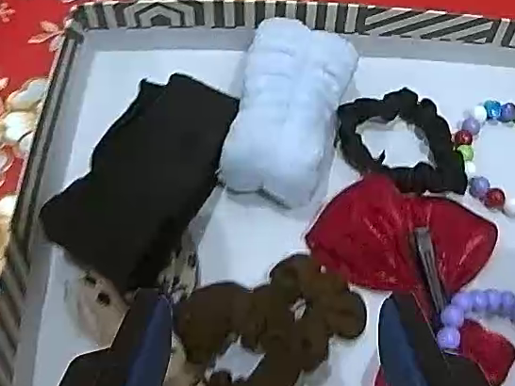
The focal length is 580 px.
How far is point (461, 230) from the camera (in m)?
0.244
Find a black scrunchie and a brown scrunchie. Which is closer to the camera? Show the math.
Black scrunchie: at (444, 172), depth ≈ 26.1 cm
Brown scrunchie: at (291, 317), depth ≈ 21.8 cm
Compare the depths: 21.8 < 26.1
Answer: brown scrunchie
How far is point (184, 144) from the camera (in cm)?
23.8
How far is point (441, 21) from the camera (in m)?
0.281
